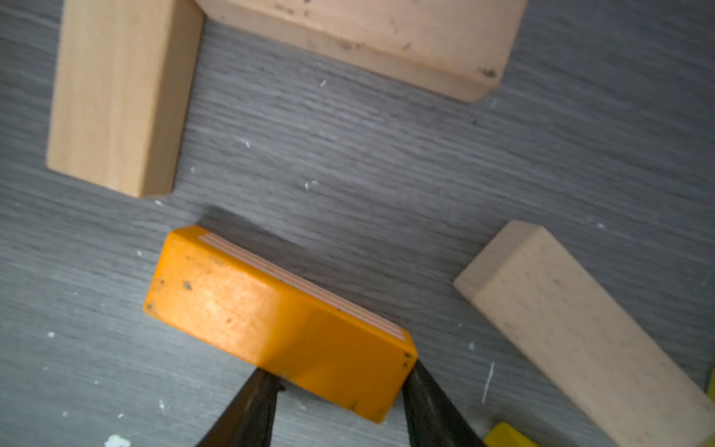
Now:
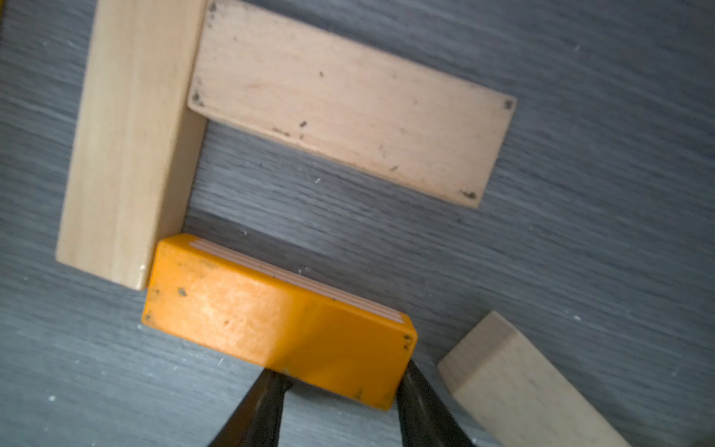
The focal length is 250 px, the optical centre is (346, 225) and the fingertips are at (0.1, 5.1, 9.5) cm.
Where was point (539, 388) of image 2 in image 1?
[565, 288]
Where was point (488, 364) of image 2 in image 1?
[509, 264]
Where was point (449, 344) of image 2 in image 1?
[466, 259]
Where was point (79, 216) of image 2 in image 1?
[69, 115]
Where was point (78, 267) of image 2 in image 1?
[71, 173]
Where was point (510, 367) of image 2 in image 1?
[534, 266]
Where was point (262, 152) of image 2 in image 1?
[263, 53]
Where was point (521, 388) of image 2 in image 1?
[546, 289]
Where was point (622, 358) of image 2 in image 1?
[648, 268]
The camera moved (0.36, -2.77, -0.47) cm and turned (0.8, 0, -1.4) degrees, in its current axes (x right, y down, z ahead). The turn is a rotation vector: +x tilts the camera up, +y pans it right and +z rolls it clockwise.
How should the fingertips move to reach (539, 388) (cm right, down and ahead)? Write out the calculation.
In image 1: (565, 288)
Lens distortion: small
With the camera's turn undone = (565, 288) rotated by (-0.8, 0, 1.4) degrees = (564, 297)
Parallax in y = 297 − 388 = -91 px
Pixels from centre = 297 − 225 = 72 px
Depth = (focal length × move down − pixels from centre × move ahead) ÷ parallax = (250 × (-2.77) − 72 × (-0.47)) ÷ (-91) = (-692.5 − (-33.84)) ÷ (-91) = -658.66 ÷ (-91) = 7.2 cm
Right of the camera ≈ 5.6 cm
Down from the camera ≈ 4.4 cm
From the fingertips = (right, down, depth) − fingertips = (5.6, 4.4, 7.2) − (0.1, 5.1, 9.5) = (5.5, -0.7, -2.3) cm
Would the fingertips close on that exact spot? no
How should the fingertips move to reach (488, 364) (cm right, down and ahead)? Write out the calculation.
In image 1: (509, 264)
Lens distortion: small
With the camera's turn undone = (509, 264) rotated by (-0.8, 0, 1.4) degrees = (508, 272)
Parallax in y = 272 − 364 = -92 px
Pixels from centre = 272 − 225 = 47 px
Depth = (focal length × move down − pixels from centre × move ahead) ÷ parallax = (250 × (-2.77) − 47 × (-0.47)) ÷ (-92) = (-692.5 − (-22.09)) ÷ (-92) = -670.41 ÷ (-92) = 7.3 cm
Right of the camera ≈ 4.1 cm
Down from the camera ≈ 3.8 cm
From the fingertips = (right, down, depth) − fingertips = (4.1, 3.8, 7.3) − (0.1, 5.1, 9.5) = (4.0, -1.3, -2.2) cm
Would the fingertips close on that exact spot? no
